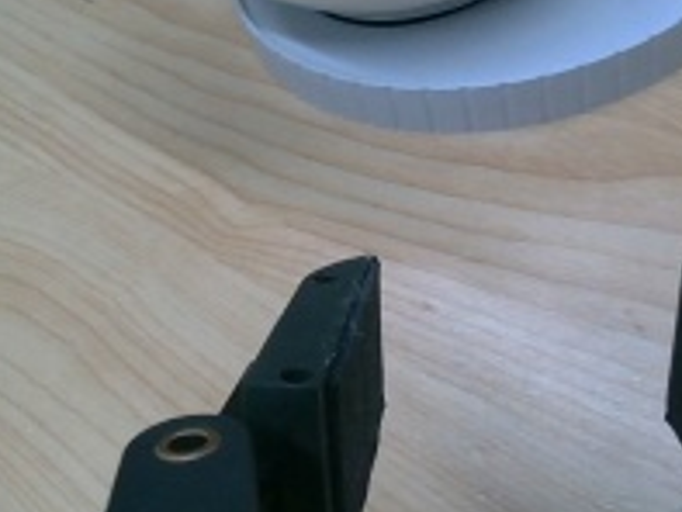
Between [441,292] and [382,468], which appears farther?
[441,292]

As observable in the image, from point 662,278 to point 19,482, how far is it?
149mm

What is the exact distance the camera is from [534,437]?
146 mm

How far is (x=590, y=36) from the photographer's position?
0.189m

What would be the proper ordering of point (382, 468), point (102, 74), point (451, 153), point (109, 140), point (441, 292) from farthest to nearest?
point (102, 74), point (109, 140), point (451, 153), point (441, 292), point (382, 468)

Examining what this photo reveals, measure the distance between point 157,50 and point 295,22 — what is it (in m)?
0.057

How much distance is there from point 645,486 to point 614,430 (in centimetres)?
1.2

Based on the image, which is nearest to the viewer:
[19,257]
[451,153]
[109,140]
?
[451,153]

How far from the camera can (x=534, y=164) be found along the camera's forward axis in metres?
0.188

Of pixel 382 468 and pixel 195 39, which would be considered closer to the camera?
pixel 382 468

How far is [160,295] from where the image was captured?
19.7 centimetres

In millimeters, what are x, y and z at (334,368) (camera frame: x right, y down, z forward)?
(0, 12, 78)

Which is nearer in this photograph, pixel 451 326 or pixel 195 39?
pixel 451 326

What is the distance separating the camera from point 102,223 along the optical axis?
0.219m

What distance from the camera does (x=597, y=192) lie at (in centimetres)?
17.7

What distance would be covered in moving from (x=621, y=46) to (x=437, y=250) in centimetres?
7.0

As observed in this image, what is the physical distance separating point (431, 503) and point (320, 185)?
0.306 feet

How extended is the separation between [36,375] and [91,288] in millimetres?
25

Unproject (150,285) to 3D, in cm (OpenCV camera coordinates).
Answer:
(-4.7, 0.8, 20.1)

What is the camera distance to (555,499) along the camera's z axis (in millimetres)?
137

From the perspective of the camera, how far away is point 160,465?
69 millimetres

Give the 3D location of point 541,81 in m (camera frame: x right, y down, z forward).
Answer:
(0.051, -0.044, 0.186)

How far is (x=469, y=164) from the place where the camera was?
0.194 m
